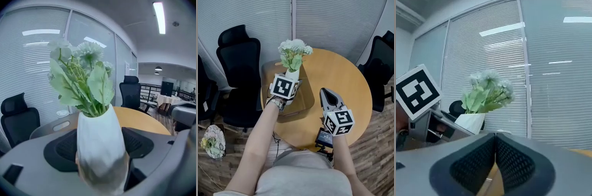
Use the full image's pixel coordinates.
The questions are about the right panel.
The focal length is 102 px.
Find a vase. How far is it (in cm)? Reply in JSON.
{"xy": [471, 122], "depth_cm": 21.1}
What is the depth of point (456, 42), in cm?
131.3
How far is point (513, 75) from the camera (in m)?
0.983
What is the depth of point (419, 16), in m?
1.648
